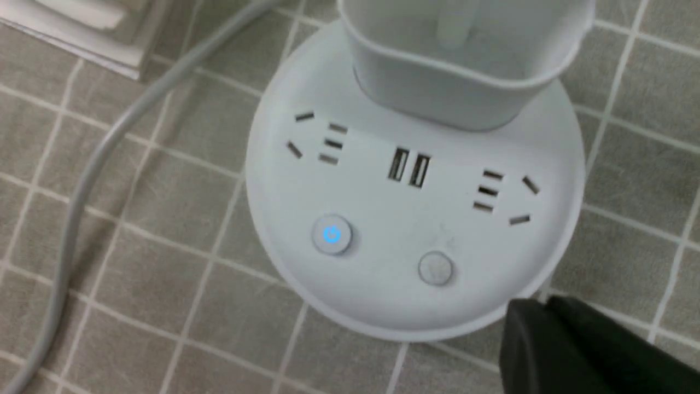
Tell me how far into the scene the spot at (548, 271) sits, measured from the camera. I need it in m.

0.191 metres.

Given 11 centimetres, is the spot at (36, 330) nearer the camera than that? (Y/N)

N.

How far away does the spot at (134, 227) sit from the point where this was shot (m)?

0.228 metres.

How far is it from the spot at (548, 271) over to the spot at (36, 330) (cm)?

22.6 centimetres.

